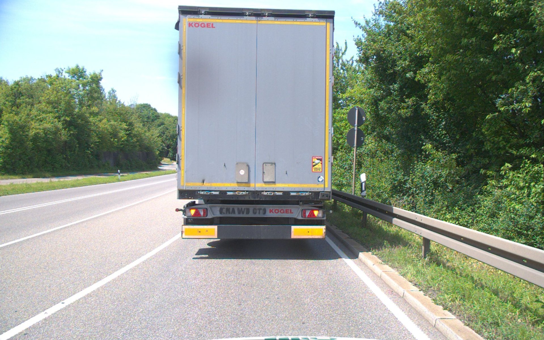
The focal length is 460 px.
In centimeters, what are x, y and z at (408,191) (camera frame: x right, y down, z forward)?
(437, 78, 1512)

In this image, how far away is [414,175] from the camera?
578 inches

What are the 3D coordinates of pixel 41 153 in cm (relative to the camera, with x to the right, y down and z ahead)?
(-2375, -136, 4626)

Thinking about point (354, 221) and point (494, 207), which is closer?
point (494, 207)

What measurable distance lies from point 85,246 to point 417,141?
34.4ft

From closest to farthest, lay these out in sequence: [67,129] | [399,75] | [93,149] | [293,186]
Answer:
[293,186] < [399,75] < [67,129] < [93,149]

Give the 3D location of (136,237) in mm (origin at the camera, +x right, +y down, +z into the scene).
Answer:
(-2948, 1416, 9614)

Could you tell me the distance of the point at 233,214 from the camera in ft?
25.3

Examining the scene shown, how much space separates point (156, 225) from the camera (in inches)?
463

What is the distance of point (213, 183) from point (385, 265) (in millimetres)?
2940

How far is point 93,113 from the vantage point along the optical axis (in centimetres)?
6584

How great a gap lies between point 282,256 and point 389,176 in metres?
9.57

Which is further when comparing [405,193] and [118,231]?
[405,193]

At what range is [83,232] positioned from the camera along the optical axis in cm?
1028

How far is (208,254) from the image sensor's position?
311 inches

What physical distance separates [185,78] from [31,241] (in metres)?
4.59

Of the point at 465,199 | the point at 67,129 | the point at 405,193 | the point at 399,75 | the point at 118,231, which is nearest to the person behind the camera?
the point at 118,231

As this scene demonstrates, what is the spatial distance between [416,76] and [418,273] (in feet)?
28.7

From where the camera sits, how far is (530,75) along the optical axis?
8316 mm

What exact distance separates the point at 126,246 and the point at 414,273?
5.38m

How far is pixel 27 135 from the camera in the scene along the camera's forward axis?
42.6 meters

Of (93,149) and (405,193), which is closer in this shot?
(405,193)

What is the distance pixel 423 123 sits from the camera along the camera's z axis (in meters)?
14.6
